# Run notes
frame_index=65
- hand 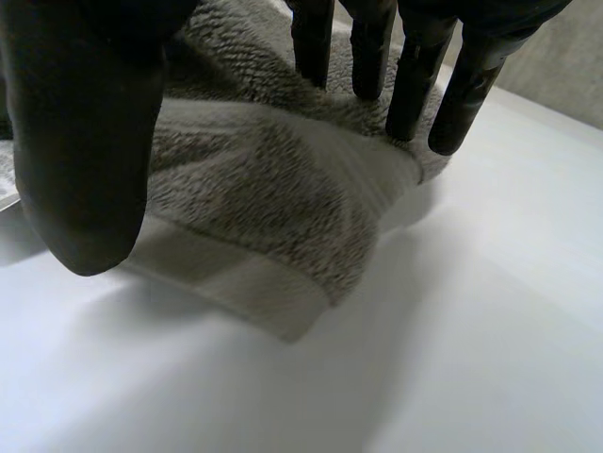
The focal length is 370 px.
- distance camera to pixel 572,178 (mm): 398
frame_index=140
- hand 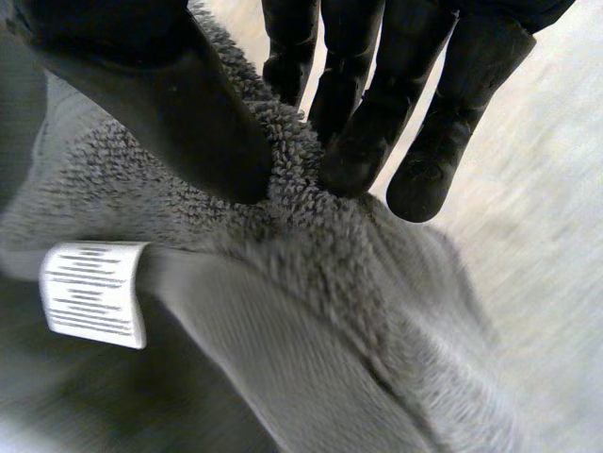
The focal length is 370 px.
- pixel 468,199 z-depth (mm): 554
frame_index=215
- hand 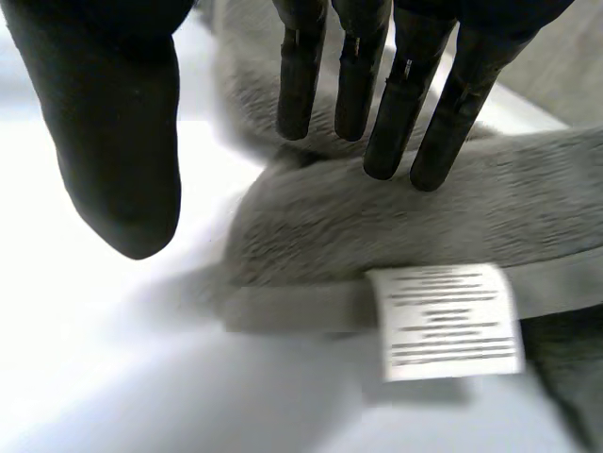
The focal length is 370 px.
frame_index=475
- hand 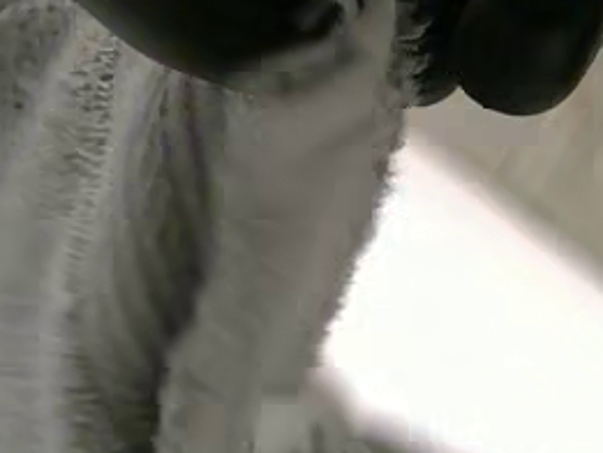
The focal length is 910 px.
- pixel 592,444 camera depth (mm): 525
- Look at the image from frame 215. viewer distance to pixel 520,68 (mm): 651
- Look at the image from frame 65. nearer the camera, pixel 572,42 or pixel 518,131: pixel 518,131
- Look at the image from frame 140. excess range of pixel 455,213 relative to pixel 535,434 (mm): 112
